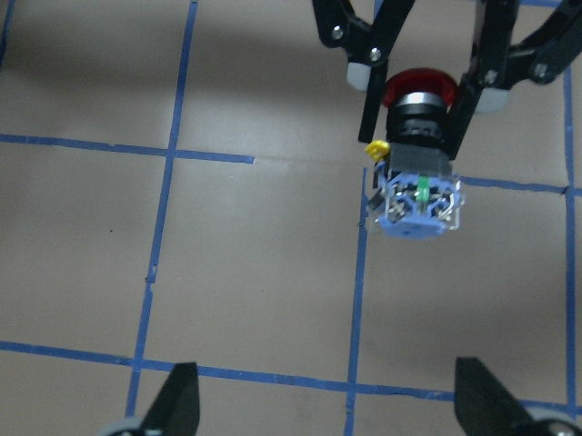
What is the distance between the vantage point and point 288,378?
468 mm

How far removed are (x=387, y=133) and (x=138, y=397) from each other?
0.407 m

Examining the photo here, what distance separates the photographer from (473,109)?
0.672 ft

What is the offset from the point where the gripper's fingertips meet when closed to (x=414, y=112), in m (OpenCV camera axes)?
(0.050, -0.112, 0.057)

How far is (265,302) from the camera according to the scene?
1.584ft

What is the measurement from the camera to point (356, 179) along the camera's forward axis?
0.506m

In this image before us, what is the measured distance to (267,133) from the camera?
0.519m

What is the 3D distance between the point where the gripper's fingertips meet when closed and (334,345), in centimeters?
32.6

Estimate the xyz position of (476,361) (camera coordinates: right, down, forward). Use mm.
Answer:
(61, 48, 140)

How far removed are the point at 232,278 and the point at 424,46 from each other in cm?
37.4

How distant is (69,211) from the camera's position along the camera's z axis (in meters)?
0.506

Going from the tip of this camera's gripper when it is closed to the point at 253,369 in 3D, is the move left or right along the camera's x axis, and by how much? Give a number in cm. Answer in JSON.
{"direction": "left", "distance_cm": 5.6}

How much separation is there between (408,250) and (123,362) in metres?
0.348

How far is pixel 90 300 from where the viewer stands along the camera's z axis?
48.7 centimetres

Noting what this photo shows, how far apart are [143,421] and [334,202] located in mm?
407

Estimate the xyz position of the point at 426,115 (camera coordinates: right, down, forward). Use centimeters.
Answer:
(6.8, -5.2, 21.6)

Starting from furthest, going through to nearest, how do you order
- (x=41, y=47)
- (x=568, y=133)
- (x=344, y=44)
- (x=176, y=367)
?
(x=41, y=47) > (x=568, y=133) > (x=344, y=44) > (x=176, y=367)

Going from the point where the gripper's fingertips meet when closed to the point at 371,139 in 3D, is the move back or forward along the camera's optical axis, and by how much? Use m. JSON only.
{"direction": "forward", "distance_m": 0.076}

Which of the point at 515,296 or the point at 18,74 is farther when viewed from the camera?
the point at 18,74

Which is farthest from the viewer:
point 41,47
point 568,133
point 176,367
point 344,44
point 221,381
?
point 41,47

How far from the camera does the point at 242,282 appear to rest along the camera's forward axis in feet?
1.599

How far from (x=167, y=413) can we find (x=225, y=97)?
46.5 cm

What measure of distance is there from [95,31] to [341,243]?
41.9cm

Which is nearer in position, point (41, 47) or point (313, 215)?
point (313, 215)

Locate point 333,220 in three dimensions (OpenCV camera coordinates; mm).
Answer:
(48, 3, 498)

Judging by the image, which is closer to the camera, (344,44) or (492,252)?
(344,44)

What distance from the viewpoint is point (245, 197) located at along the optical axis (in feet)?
1.657
